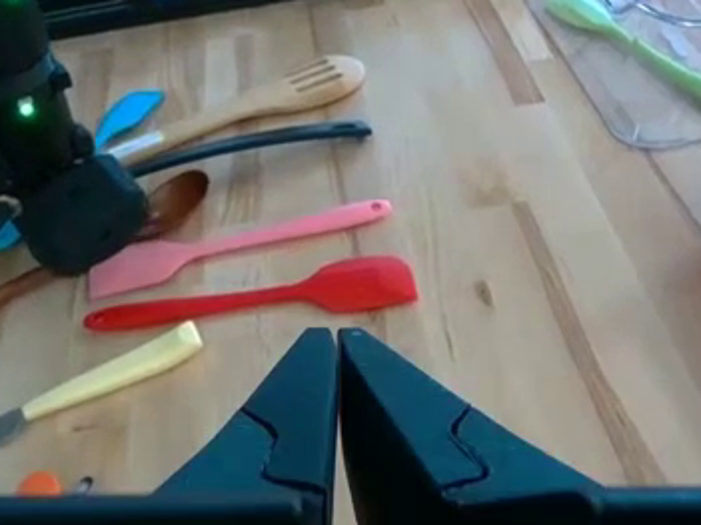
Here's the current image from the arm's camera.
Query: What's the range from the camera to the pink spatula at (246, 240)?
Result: Approximately 17.1 in.
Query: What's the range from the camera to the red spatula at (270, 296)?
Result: Approximately 15.9 in.
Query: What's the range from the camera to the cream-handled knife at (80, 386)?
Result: Approximately 14.4 in.
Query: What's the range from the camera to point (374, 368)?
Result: Approximately 3.6 in.
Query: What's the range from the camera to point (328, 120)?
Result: Approximately 20.1 in.
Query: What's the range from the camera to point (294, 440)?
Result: Approximately 2.7 in.
